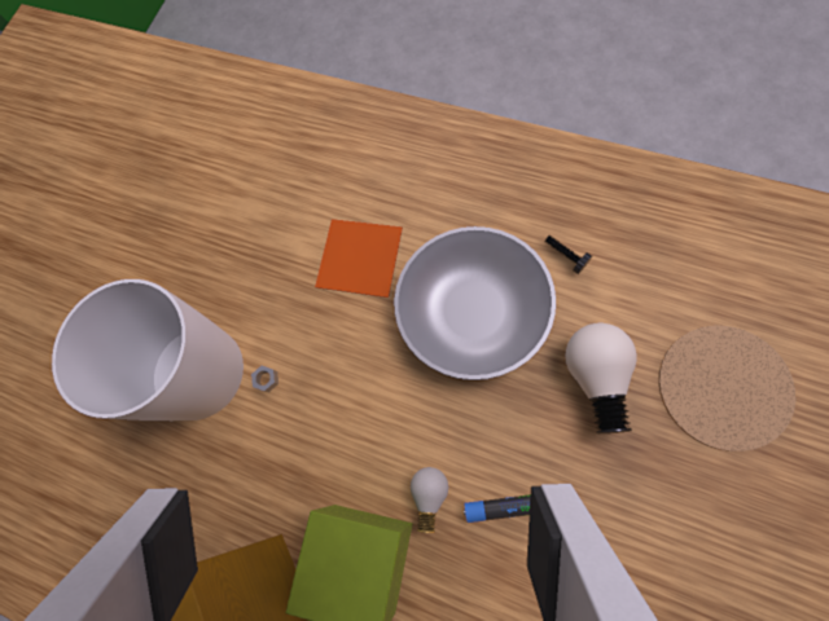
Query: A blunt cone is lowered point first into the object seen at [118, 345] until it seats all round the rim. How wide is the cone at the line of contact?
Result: 0.093 meters
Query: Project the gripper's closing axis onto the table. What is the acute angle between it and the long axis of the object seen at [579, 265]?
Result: 43 deg
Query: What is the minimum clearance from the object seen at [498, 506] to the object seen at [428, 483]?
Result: 0.014 meters
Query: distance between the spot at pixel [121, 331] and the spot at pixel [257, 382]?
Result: 0.113 meters
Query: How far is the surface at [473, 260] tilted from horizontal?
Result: 33 deg
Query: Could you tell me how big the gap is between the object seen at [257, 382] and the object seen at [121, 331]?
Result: 0.012 meters
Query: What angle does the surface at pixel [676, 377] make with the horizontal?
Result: 0 deg
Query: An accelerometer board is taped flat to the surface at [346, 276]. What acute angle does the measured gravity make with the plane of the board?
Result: 90 deg
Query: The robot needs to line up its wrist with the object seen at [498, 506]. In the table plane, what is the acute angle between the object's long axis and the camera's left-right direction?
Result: 7 deg
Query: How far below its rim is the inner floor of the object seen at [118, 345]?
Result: 0.103 meters
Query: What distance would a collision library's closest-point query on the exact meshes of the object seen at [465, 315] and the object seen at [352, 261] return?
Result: 0.025 meters
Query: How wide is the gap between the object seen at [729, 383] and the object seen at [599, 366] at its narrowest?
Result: 0.029 meters
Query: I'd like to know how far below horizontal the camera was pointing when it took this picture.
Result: 72 deg
